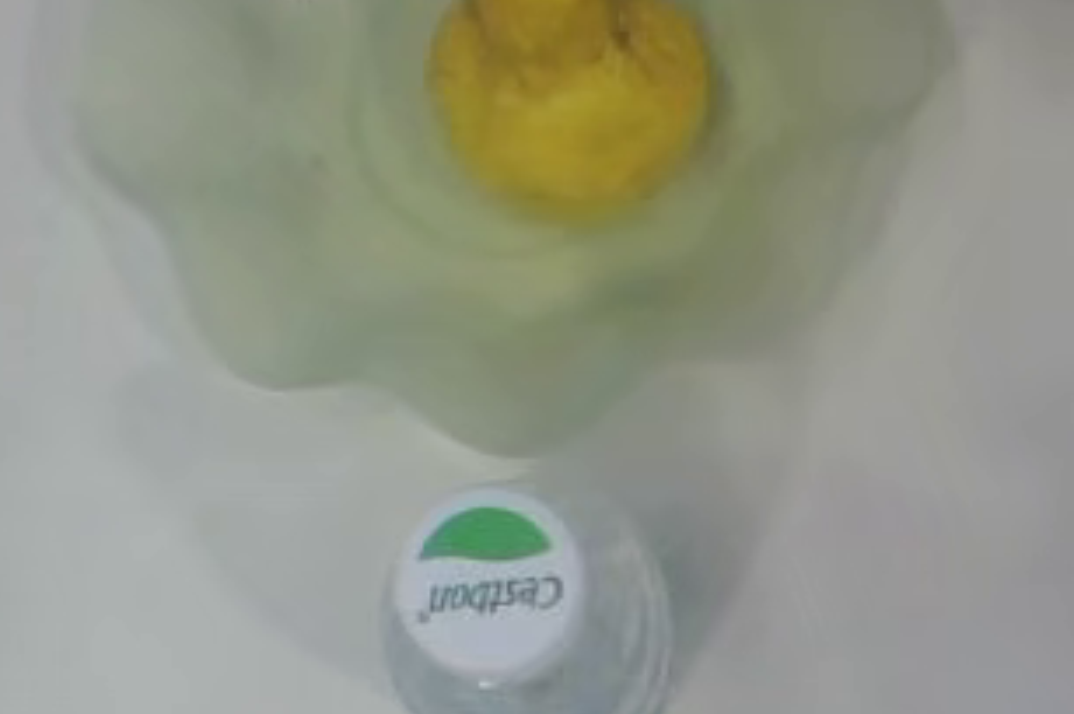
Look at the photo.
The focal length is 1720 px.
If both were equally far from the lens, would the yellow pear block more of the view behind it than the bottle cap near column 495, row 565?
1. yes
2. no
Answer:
1
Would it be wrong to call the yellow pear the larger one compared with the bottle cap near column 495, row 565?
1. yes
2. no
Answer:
2
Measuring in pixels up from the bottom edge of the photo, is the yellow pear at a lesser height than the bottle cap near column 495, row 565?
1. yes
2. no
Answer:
2
